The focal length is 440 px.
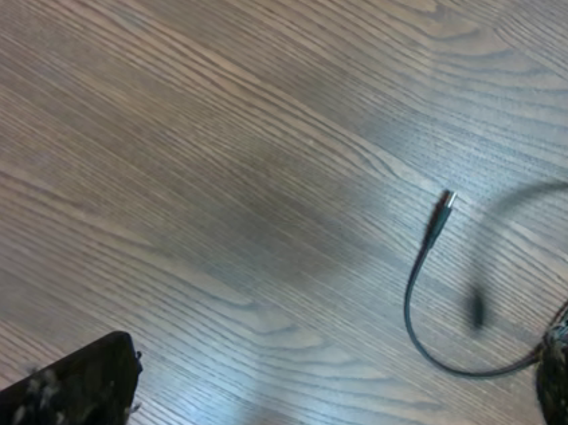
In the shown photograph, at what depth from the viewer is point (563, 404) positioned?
79mm

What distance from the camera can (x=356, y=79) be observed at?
346 mm

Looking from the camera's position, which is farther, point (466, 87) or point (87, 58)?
point (87, 58)

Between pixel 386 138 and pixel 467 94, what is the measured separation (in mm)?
75

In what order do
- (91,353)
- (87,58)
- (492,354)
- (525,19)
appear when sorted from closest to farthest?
(91,353) < (525,19) < (492,354) < (87,58)

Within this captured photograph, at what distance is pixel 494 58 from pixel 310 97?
0.152 meters

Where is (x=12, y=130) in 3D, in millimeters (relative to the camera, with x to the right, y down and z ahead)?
(-221, -68, 390)

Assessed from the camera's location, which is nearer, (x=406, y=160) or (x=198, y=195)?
(x=406, y=160)

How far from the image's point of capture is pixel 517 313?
13.48 inches

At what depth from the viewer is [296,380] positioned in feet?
1.228

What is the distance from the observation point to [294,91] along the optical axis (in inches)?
13.92

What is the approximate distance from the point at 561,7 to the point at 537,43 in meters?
0.034

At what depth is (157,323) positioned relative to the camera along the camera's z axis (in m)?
0.387

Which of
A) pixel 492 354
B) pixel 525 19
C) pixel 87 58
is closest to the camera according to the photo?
pixel 525 19

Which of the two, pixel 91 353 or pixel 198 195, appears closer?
pixel 91 353

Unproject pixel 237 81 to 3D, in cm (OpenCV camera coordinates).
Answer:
(-3.7, -10.7, 36.0)

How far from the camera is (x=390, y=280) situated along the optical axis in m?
0.355

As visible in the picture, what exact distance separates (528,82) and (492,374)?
0.245 m

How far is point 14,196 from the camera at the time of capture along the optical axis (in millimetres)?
394

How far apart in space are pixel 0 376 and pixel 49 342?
0.173 feet

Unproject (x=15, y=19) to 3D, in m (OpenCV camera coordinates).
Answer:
(-0.216, -0.158, 0.381)

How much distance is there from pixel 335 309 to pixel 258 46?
0.736 ft

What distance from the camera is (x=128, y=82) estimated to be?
37.2cm
